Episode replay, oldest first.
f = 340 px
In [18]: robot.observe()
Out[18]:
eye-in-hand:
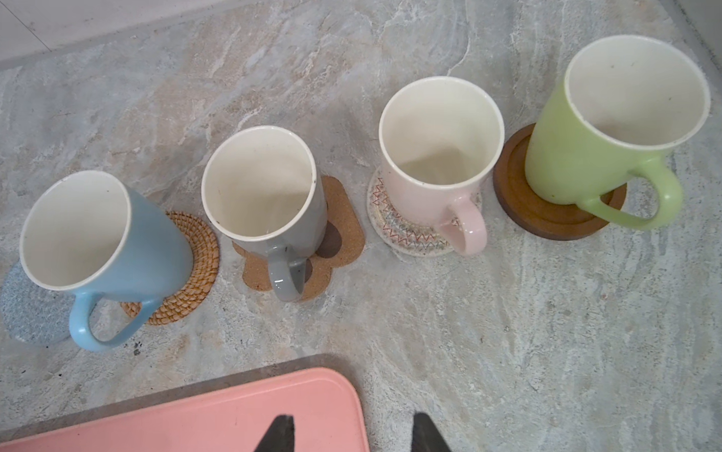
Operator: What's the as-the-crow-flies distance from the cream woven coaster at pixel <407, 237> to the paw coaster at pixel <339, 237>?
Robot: 6.4 cm
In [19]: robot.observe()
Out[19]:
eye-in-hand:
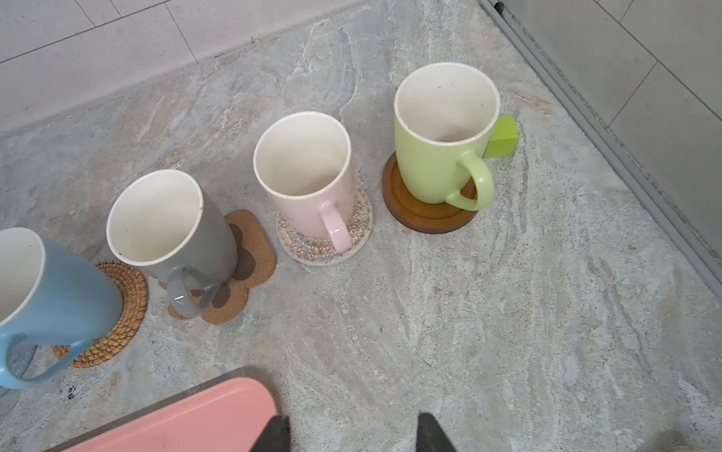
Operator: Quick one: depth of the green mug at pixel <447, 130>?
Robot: 34.8 cm
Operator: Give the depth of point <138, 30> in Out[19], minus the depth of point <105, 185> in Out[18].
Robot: 22.2 cm
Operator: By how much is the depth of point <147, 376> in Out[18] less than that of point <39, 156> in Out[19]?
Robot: 16.2 cm
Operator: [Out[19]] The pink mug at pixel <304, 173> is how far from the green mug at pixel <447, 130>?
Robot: 14.7 cm
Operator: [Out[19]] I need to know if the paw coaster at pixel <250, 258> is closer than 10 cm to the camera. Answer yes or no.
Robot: No
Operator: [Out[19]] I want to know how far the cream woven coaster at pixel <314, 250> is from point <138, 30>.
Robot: 39.8 cm
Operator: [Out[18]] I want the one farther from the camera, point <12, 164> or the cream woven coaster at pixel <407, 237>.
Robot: Point <12, 164>
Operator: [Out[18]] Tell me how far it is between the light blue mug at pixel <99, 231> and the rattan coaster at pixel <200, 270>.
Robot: 8.7 cm
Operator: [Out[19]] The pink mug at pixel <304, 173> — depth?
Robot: 33.5 cm
